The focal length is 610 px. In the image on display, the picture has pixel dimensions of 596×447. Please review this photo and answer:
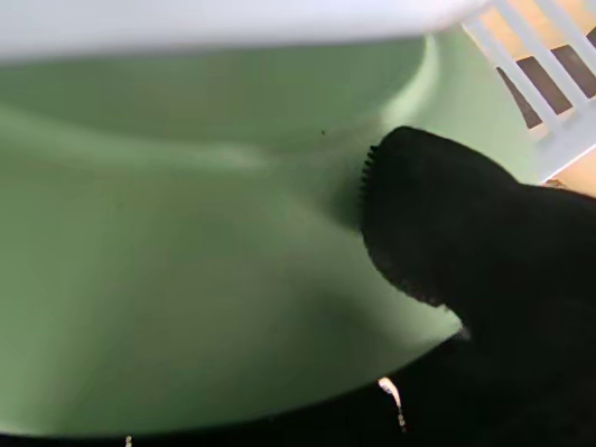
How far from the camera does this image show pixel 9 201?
8.8 cm

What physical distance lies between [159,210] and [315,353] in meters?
0.03

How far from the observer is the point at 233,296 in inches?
3.67

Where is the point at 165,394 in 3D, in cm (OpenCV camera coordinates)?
(-1.8, 2.4, 8.7)

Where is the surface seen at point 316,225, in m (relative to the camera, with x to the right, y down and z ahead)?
(0.003, 0.000, 0.101)

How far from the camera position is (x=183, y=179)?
9.5 cm

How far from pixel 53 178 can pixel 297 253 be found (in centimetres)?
3.8

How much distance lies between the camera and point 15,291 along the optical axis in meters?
0.09

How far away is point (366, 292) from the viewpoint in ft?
0.33

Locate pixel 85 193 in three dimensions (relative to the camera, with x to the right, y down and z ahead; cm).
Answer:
(-3.1, -0.5, 9.1)

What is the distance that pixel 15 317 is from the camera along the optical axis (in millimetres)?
85

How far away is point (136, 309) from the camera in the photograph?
0.09 metres

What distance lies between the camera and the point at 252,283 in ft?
0.31

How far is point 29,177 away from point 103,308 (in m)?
0.02

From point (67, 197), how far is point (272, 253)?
3.1 cm

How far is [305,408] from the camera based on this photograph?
90mm
